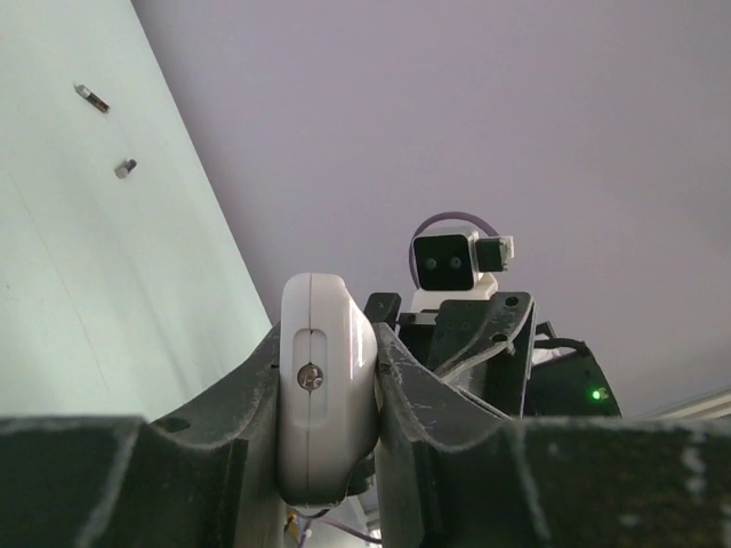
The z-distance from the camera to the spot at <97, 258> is 0.435 m.
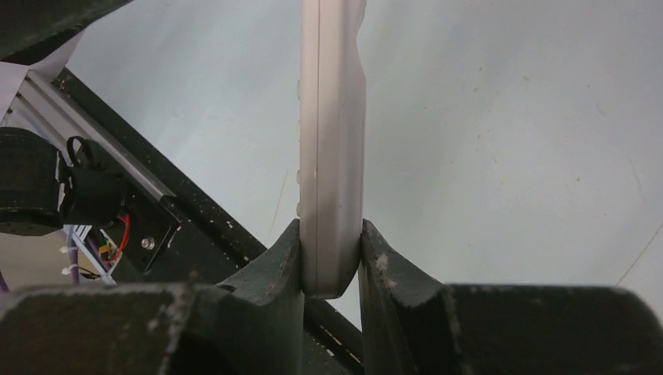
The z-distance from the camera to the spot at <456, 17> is 0.287 m.
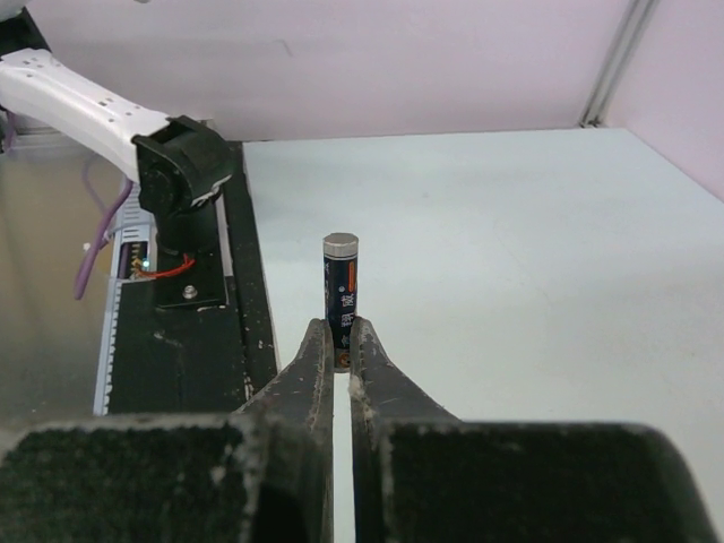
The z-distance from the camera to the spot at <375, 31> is 0.773 m.
